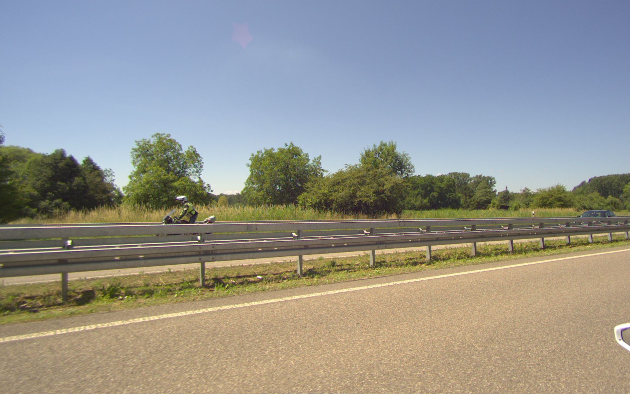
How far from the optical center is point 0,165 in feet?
52.2

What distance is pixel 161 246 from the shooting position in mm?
5244

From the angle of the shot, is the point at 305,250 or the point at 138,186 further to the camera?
the point at 138,186

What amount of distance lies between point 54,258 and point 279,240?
3451mm

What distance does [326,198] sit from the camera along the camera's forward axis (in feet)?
101

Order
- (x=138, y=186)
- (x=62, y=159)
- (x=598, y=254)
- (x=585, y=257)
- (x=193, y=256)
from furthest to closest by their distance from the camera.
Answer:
(x=62, y=159)
(x=138, y=186)
(x=598, y=254)
(x=585, y=257)
(x=193, y=256)

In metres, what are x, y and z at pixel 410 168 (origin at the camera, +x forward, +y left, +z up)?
(34.76, -10.04, 3.16)

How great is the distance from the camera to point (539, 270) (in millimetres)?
7246

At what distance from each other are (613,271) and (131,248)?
9.77 m

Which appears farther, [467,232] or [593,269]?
[467,232]

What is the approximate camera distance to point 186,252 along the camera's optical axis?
18.1 ft

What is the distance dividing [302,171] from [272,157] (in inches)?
242

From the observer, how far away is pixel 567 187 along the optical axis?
54.3 m

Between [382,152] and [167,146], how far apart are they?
31.0 metres

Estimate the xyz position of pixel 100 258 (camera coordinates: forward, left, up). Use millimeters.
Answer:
(4913, 3298, -863)

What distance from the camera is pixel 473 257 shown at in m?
8.61

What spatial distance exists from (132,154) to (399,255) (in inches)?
1930

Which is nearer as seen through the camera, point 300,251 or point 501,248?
point 300,251

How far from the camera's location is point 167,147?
46567 mm

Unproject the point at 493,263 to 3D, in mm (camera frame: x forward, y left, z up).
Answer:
(7923, -4316, -1520)

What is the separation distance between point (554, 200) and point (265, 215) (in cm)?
5089

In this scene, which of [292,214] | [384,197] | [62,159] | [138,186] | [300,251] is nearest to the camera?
[300,251]

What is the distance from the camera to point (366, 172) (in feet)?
103
